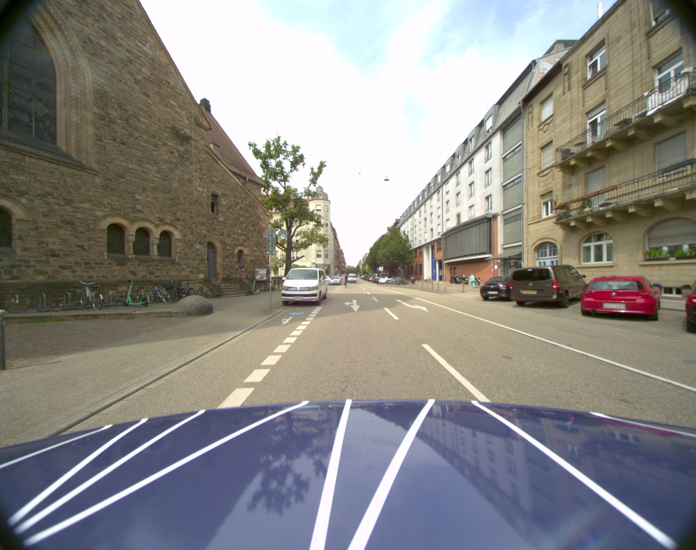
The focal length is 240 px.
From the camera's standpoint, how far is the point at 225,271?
17.5m

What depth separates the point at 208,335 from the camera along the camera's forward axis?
6.82 m

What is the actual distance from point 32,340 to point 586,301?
16.0 meters

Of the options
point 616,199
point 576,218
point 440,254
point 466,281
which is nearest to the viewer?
point 616,199

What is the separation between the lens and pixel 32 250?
9003 millimetres

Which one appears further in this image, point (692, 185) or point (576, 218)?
point (576, 218)

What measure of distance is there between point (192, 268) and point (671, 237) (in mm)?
23949

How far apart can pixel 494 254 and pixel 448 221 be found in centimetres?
1344

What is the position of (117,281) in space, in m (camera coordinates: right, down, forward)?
(-10.64, 0.19, 11.23)

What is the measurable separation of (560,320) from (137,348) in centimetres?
1317

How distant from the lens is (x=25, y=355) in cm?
482

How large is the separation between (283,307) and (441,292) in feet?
49.4

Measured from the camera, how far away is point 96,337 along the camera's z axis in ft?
21.0

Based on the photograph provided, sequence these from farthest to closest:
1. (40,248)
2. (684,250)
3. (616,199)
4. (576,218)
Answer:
1. (576,218)
2. (616,199)
3. (684,250)
4. (40,248)

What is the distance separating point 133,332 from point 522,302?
14664 millimetres

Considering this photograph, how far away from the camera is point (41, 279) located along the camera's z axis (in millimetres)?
9209

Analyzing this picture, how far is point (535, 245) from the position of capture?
63.3 feet

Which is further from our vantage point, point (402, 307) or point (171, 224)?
point (171, 224)

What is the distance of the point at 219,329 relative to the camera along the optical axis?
760 cm

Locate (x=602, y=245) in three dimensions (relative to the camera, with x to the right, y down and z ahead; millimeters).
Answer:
(14579, -1827, 14061)

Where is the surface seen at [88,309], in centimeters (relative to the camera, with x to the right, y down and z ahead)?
(-1044, 127, 978)

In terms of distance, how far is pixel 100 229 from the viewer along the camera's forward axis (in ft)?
35.1

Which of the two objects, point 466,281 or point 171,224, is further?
point 466,281
